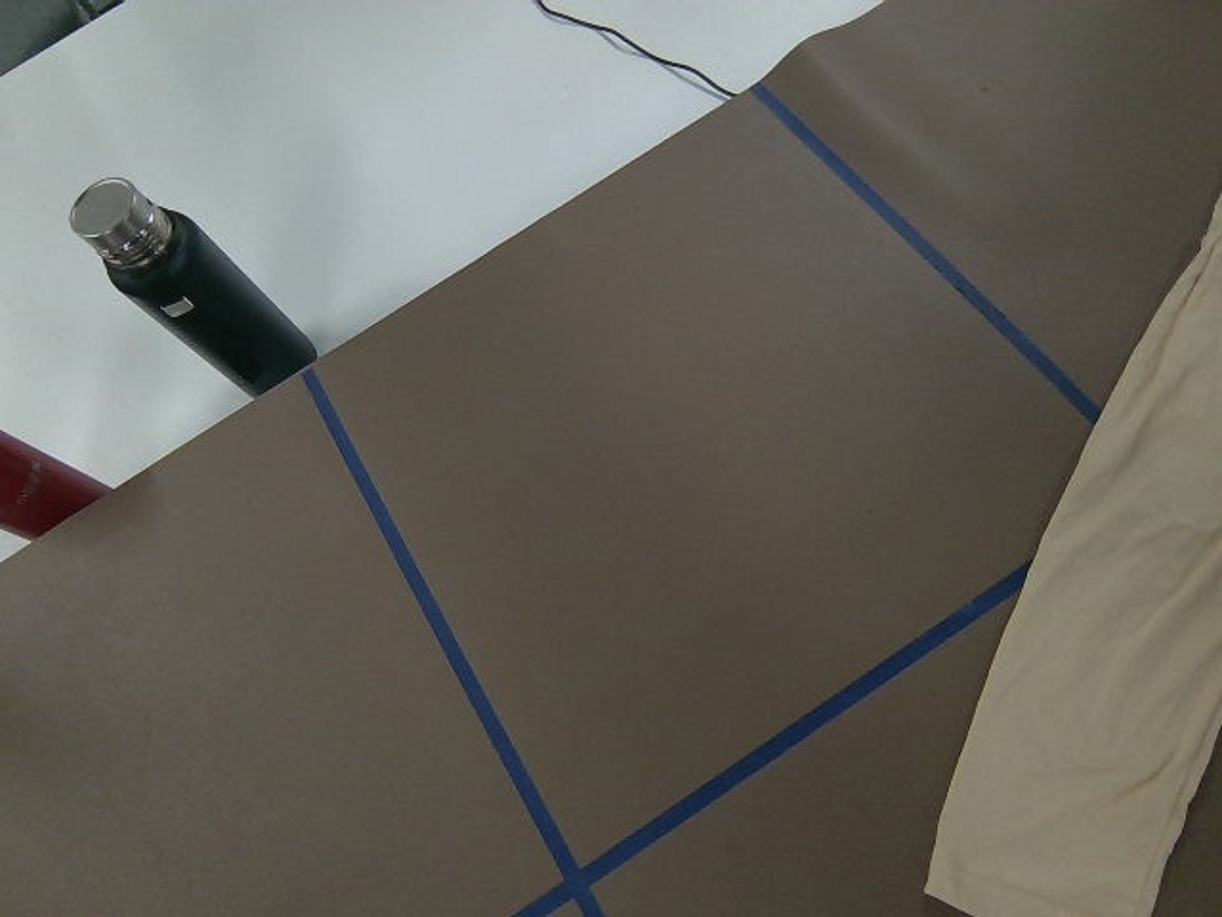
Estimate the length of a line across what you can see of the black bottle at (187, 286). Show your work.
True size ≈ 6.8 cm
Opposite edges: (156, 318), (222, 252)
Size in the image = sqrt((222 - 156)^2 + (318 - 252)^2) = 93 px
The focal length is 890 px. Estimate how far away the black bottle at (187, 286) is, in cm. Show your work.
Distance from the camera = focal length * true size / size in the image = 890 * 6.8 / 93 = 65.1 cm
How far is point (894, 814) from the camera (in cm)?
47.1
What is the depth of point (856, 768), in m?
0.483
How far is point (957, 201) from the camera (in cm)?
60.5
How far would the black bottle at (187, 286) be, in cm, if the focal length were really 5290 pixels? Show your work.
Distance from the camera = focal length * true size / size in the image = 5290 * 6.8 / 93 = 386.8 cm
